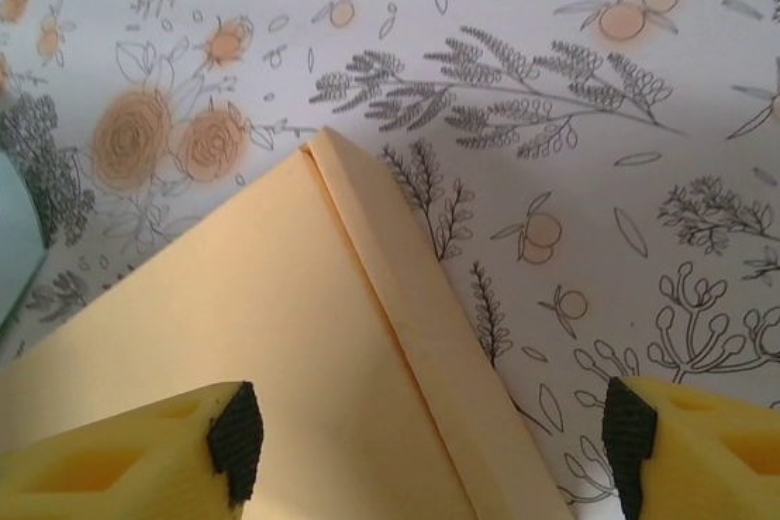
Along where the gripper points, the separation between its tips and the box at pixel (252, 338) is 1.1 in.
Measured sideways from the fingers, the position of the box at pixel (252, 338) is 1.6 in left.
